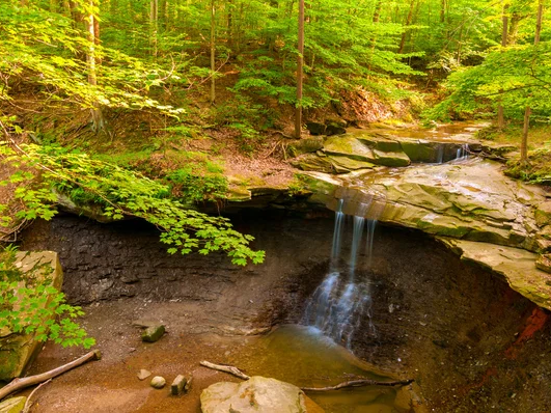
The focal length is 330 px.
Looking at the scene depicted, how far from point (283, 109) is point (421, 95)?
8017mm

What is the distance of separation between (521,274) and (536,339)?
1.16 meters

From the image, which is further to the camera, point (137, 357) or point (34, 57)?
point (137, 357)

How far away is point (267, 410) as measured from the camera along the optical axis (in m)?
5.30

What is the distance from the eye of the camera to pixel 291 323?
29.3ft

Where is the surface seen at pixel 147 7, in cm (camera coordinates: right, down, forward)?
(-517, -804, 1294)

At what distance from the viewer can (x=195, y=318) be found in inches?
332

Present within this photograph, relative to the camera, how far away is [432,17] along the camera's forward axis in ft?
67.0

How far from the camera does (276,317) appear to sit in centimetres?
893

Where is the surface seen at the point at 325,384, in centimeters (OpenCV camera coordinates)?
(102, 367, 675)

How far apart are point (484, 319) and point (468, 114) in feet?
42.6

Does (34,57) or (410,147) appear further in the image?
(410,147)

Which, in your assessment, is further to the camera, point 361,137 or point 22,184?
point 361,137

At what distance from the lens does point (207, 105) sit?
38.0ft

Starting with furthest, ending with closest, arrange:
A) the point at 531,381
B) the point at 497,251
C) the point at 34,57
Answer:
the point at 497,251, the point at 531,381, the point at 34,57

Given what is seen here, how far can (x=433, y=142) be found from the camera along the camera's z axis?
1173cm

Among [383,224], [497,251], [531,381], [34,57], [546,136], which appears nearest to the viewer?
[34,57]

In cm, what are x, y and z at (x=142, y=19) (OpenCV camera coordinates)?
(-523, -736, 1256)

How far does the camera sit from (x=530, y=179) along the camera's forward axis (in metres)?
8.85

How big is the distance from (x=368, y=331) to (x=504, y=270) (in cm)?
339

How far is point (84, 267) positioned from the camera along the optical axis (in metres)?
8.58

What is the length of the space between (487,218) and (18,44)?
29.4ft

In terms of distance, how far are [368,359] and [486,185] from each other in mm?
5526
